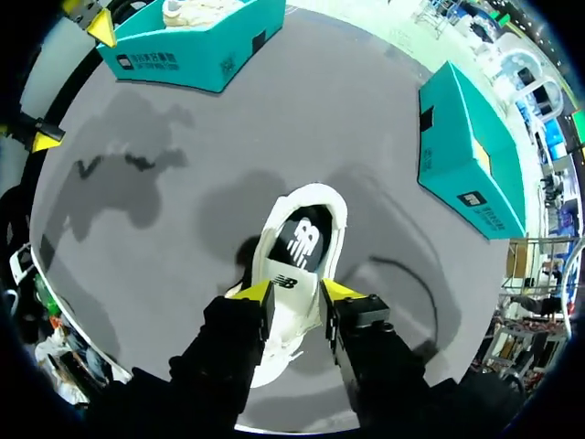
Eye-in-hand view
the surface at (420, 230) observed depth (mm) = 305
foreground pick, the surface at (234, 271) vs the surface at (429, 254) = surface at (234, 271)
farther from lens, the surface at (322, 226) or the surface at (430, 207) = surface at (430, 207)
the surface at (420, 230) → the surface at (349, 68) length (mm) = 375
